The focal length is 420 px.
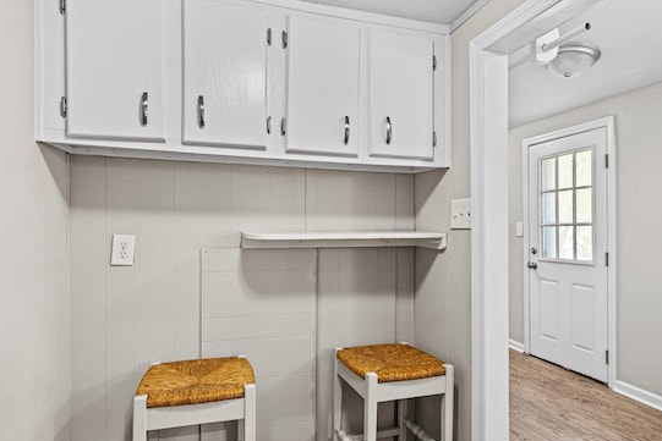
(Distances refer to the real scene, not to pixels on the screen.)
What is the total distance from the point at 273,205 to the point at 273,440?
112 centimetres

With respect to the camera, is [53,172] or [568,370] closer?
[53,172]

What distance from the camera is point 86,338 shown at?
5.81 ft

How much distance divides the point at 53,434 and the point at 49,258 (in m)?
0.67

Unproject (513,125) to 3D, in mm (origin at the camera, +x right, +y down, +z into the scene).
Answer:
(1864, -973, 4250)

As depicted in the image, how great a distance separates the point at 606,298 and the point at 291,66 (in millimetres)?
3116

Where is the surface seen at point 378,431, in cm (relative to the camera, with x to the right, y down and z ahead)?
(24, 107, 209)

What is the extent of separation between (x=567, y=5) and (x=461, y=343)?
133 centimetres

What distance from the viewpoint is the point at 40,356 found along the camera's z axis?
1.46 metres

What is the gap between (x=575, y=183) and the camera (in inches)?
142

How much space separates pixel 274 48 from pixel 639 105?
2.89 m

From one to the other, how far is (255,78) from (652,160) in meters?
2.95

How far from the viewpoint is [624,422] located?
8.84 ft

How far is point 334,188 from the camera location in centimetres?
211

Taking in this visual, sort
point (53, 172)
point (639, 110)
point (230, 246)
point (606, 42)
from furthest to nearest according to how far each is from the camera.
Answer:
point (639, 110) > point (606, 42) > point (230, 246) > point (53, 172)

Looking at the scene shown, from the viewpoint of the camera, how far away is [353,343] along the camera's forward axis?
6.94 feet

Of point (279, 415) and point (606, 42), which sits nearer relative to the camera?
point (279, 415)

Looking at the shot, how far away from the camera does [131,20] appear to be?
1.57 m

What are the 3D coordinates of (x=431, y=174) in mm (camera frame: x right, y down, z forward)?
(499, -230, 2076)

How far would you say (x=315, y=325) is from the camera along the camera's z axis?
2.06 meters

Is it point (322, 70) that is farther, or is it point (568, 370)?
point (568, 370)

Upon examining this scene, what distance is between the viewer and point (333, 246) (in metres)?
2.04

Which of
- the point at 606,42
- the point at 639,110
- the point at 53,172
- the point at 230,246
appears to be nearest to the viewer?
the point at 53,172
